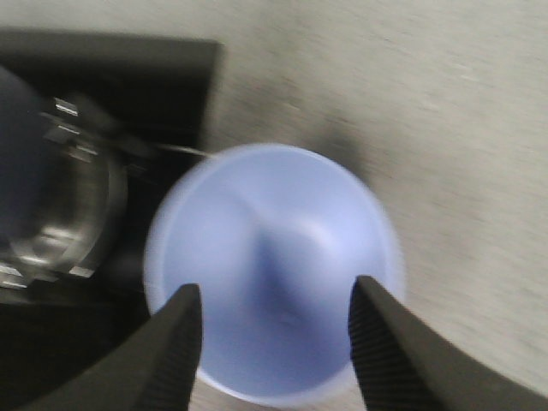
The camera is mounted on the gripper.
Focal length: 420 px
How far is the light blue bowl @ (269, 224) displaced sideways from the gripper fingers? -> left by 0.4cm
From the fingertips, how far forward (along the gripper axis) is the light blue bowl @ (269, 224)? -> about 18.7cm
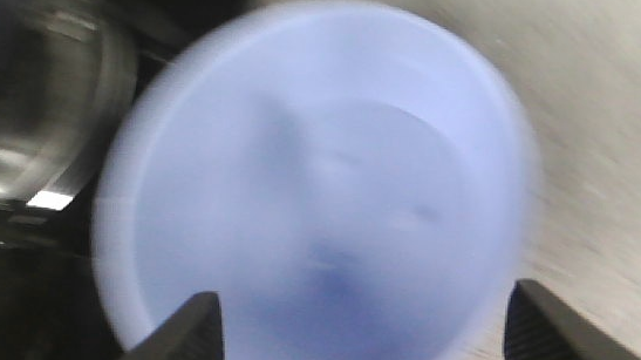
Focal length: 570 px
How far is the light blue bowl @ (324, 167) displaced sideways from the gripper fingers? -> left by 1.8cm
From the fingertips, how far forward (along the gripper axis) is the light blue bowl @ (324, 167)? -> about 15.1cm
